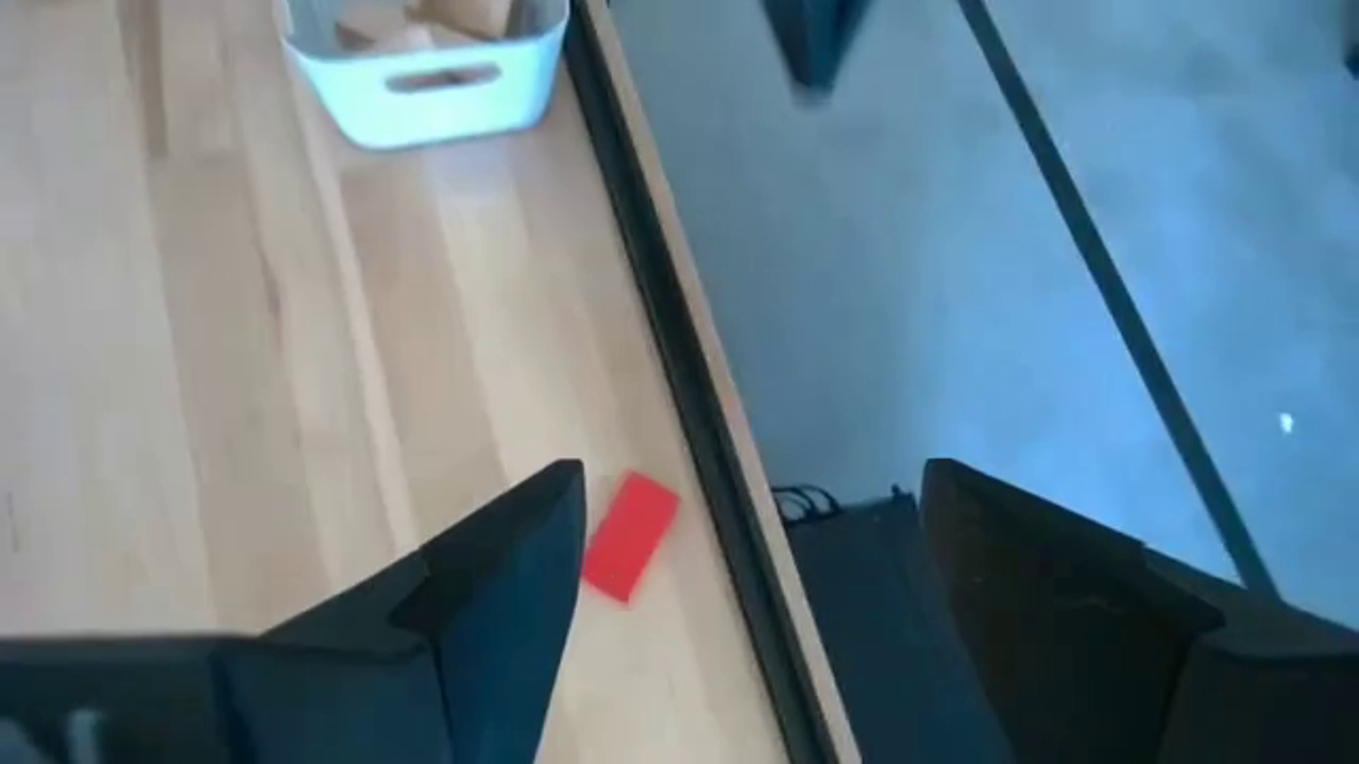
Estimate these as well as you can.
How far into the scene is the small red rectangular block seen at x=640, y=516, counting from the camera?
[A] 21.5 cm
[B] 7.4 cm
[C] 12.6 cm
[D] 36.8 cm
D
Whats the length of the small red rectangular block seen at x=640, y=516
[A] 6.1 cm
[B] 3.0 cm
A
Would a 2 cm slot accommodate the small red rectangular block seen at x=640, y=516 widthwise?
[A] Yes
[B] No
B
